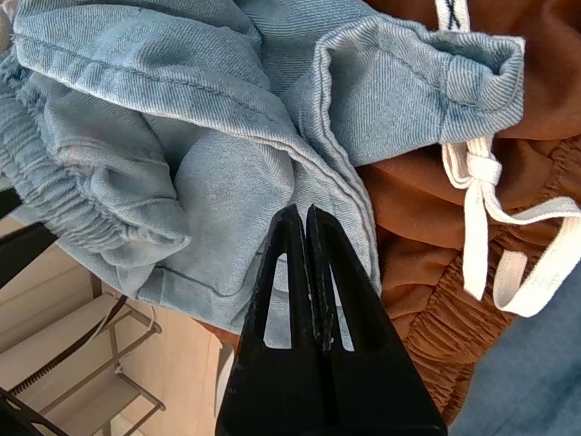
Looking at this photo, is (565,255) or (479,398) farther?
(479,398)

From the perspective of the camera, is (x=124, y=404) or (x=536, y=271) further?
(x=124, y=404)

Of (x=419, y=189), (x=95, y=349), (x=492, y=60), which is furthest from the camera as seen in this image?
(x=95, y=349)

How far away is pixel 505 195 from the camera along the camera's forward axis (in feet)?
0.589

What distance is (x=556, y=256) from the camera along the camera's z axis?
17.5 centimetres

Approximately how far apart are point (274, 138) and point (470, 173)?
8.4cm

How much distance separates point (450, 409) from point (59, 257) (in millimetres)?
1526

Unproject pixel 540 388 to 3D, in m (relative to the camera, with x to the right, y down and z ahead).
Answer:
(0.141, 0.097, 0.242)

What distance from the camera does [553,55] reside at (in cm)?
15.7

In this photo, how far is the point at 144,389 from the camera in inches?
70.40

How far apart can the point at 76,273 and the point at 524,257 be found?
5.450 ft

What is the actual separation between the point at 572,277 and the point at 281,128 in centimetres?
16.3

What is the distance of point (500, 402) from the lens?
258 mm

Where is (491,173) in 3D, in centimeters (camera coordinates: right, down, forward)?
(8.1, -1.8, 17.3)

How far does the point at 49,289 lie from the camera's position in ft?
4.841

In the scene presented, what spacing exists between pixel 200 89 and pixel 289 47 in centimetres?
5.8

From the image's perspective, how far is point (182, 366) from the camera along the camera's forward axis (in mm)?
1580

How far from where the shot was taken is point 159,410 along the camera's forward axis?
1761 mm

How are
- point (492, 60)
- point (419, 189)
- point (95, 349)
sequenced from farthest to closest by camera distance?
1. point (95, 349)
2. point (419, 189)
3. point (492, 60)

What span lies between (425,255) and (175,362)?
157.3cm

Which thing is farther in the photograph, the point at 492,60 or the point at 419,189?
the point at 419,189

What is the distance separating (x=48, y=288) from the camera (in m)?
1.470

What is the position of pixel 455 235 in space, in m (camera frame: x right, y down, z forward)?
(0.079, 0.008, 0.204)
